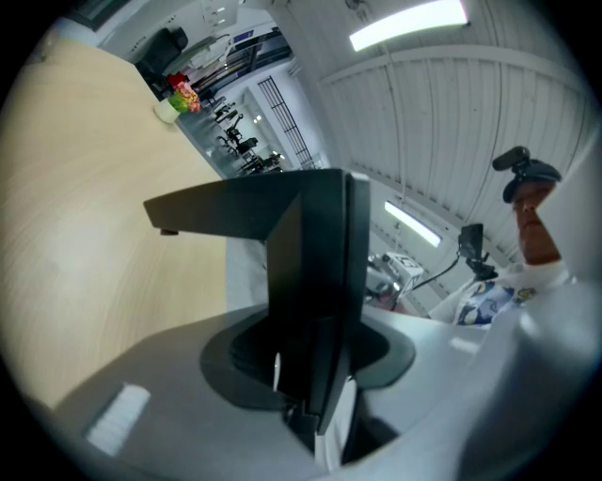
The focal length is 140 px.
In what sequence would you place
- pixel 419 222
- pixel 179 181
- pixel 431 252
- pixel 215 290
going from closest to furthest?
pixel 215 290 < pixel 179 181 < pixel 419 222 < pixel 431 252

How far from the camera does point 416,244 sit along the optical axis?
2.511 metres

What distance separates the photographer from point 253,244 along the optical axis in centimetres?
269.3

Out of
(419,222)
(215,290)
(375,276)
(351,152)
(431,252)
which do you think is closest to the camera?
(375,276)

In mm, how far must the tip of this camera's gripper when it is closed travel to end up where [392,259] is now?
259

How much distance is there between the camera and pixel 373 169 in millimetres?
2449

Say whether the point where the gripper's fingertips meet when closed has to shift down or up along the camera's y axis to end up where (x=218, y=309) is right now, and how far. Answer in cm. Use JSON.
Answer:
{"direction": "down", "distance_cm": 10.1}

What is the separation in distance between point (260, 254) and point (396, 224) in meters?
2.592

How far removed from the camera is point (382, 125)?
1.597 metres

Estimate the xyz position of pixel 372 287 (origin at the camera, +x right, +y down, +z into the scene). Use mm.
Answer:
(125, 89, 229)

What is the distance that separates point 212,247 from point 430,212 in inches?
96.48

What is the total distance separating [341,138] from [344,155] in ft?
1.237

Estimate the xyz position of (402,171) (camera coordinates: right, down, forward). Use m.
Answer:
(1.548, -1.005, 1.800)

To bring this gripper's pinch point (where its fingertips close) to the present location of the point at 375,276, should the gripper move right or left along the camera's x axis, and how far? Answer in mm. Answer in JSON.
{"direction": "right", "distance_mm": 120}

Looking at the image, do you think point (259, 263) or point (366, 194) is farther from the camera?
point (259, 263)

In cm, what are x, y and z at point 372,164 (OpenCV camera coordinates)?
(137.3, -139.6, 241.8)

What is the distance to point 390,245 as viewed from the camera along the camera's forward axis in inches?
132.00

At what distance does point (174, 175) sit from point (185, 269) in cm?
33.2

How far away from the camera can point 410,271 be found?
0.794 feet

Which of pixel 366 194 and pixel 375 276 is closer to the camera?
pixel 366 194

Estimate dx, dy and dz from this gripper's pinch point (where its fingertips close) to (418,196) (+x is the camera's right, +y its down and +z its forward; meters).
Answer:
(1.761, -0.660, 1.645)

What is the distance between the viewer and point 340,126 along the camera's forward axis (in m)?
2.365

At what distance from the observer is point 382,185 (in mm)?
2281

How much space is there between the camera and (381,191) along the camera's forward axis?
265.5cm

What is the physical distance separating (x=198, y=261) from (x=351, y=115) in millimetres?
2973

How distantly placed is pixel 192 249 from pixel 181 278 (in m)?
0.088
